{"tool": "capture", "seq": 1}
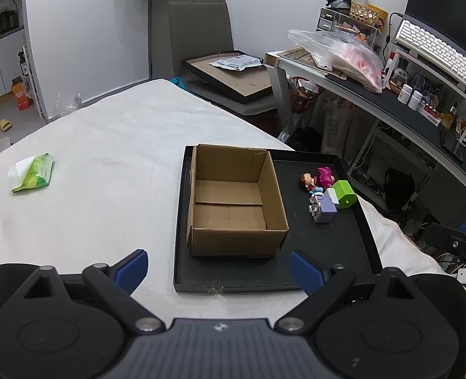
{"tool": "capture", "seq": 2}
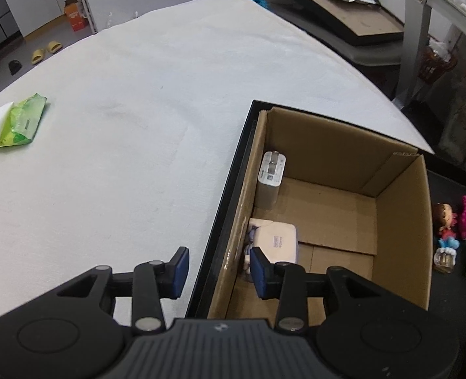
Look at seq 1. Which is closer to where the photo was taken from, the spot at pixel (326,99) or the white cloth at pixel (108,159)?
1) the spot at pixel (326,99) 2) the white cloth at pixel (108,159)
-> 2
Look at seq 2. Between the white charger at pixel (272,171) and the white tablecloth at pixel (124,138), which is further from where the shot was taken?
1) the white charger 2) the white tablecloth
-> 2
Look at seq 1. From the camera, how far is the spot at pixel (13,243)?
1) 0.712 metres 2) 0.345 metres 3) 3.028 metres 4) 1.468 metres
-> 2
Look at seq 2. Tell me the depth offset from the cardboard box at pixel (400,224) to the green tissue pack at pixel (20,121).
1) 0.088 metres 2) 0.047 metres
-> 1
